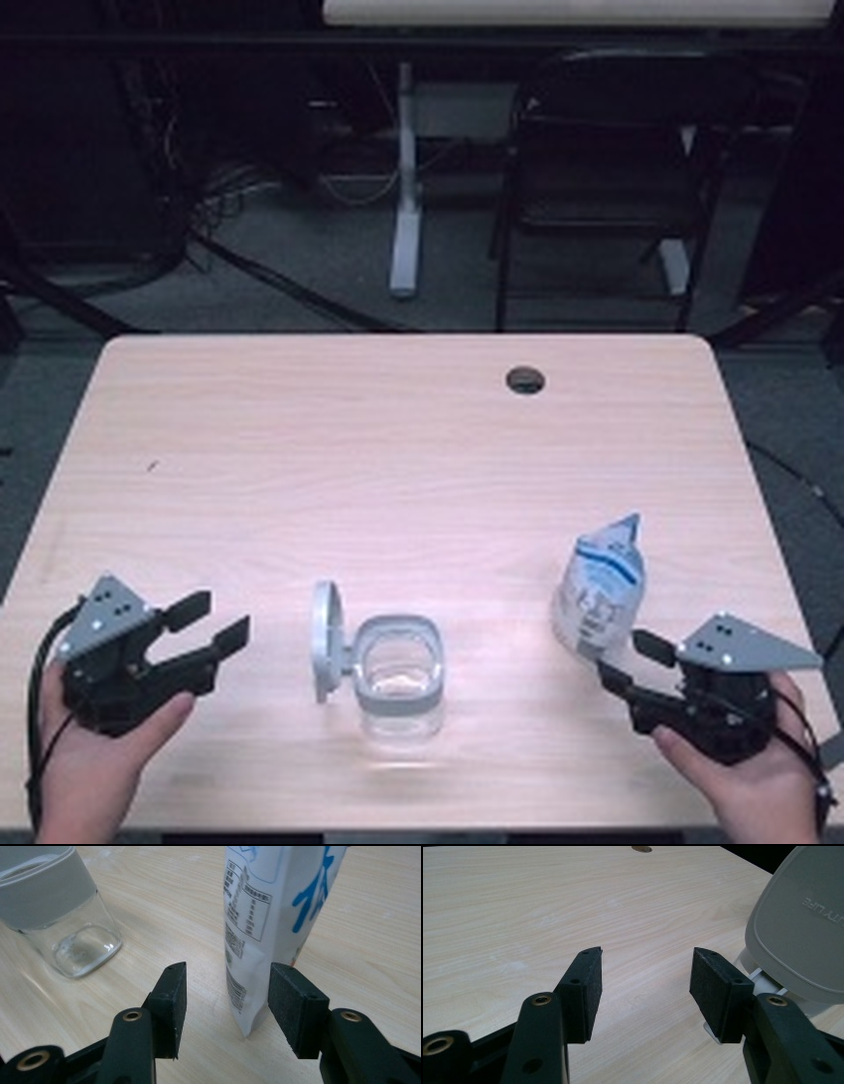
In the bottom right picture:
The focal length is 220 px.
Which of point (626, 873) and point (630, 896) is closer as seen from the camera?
point (630, 896)

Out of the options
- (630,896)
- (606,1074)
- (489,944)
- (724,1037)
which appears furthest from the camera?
(630,896)

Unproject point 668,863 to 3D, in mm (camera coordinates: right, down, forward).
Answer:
(74, -222, 468)

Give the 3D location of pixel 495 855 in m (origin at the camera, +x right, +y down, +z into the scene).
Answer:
(-0.245, -0.196, 0.380)

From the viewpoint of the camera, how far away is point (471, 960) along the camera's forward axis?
22.9 centimetres

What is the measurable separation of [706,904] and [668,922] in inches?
3.92

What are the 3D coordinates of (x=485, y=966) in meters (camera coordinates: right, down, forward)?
(-0.156, 0.001, 0.226)

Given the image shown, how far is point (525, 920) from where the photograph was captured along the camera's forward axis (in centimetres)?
28.2

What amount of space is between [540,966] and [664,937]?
162 millimetres

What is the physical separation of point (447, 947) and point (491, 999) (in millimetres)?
93

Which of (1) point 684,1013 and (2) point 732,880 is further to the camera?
(2) point 732,880

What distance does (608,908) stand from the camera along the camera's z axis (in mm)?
326

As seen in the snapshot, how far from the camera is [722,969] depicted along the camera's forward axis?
3.51 inches

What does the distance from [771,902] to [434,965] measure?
30.2 cm

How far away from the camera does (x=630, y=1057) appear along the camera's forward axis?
0.187 metres

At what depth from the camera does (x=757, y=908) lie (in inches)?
5.34

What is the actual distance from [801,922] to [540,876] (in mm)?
364

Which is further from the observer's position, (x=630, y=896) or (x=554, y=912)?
(x=630, y=896)

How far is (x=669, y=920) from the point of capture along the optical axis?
33.0 cm

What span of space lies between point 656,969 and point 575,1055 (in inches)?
5.14

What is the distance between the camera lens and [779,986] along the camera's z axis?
143 mm

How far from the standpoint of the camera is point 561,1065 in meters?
0.049

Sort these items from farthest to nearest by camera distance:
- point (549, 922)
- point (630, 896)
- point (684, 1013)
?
1. point (630, 896)
2. point (549, 922)
3. point (684, 1013)
